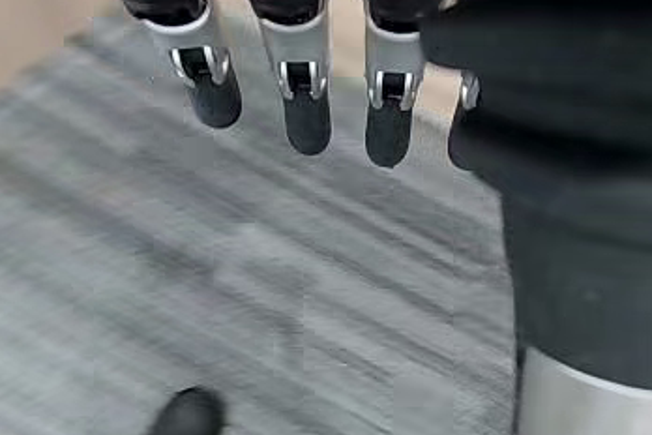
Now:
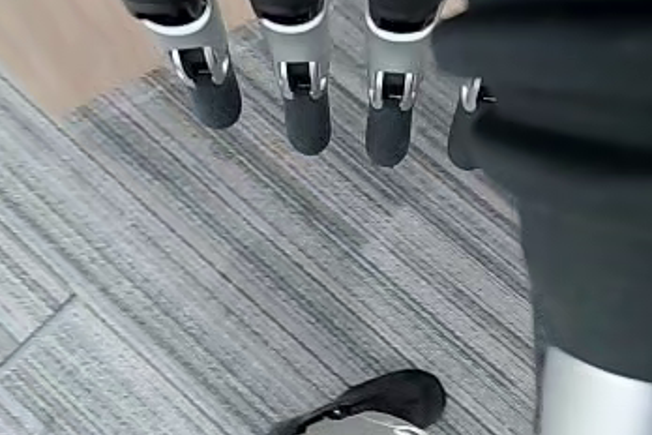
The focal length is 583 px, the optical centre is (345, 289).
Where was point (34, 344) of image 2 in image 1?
out of view
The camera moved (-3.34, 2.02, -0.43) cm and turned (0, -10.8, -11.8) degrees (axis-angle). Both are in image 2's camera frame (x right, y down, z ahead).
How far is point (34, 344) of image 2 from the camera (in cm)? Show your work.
Match in image 1: out of view, so can't triangulate
Estimated depth ≈ 61.1 cm
